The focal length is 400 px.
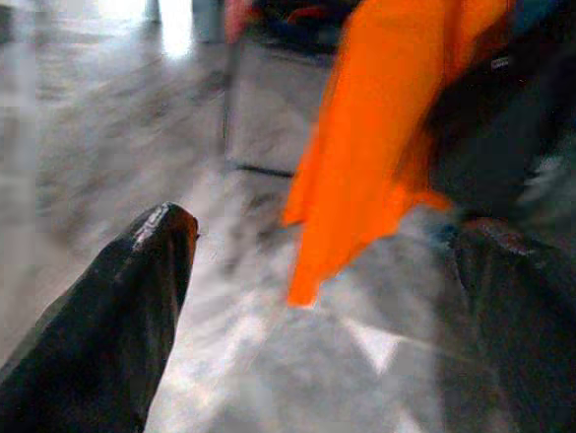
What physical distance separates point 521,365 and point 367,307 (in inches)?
35.42

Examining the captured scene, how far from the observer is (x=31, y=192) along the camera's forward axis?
98.3 centimetres

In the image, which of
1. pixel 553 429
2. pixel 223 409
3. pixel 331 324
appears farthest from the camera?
pixel 331 324

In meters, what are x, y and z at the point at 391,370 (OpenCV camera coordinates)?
(0.223, 0.332, 0.862)

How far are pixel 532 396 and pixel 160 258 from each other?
0.240 ft

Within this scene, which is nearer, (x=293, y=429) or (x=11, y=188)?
(x=293, y=429)

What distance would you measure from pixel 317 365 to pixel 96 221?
24.37 inches

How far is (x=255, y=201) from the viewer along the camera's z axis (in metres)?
1.092

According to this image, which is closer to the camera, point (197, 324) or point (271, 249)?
point (197, 324)

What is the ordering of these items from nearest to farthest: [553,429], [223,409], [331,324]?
[553,429], [223,409], [331,324]

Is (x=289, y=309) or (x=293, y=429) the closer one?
(x=293, y=429)

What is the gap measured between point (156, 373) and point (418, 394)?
0.891 m

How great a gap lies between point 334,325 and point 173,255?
33.80 inches

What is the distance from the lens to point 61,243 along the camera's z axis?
91.2cm

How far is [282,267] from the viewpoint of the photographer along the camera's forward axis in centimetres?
97.2

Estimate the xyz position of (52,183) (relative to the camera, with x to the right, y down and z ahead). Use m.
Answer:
(-0.602, -0.083, 1.014)

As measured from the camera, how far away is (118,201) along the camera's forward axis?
1.011 metres

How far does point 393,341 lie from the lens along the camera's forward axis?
35.46 inches

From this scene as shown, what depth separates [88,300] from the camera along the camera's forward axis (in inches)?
2.43

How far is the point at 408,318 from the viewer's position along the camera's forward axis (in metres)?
0.942

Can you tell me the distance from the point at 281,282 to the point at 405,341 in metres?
0.312

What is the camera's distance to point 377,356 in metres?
0.875

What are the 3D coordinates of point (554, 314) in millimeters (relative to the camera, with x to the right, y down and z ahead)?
(44, 16, 66)
